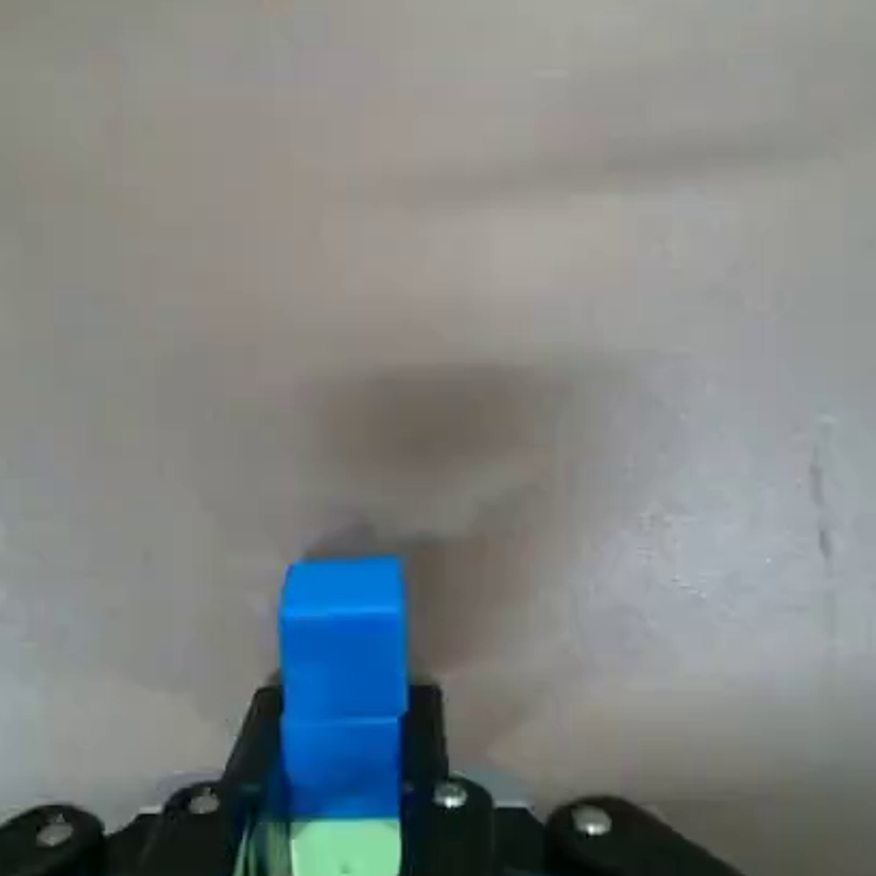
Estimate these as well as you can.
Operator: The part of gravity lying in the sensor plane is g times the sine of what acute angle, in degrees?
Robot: 13
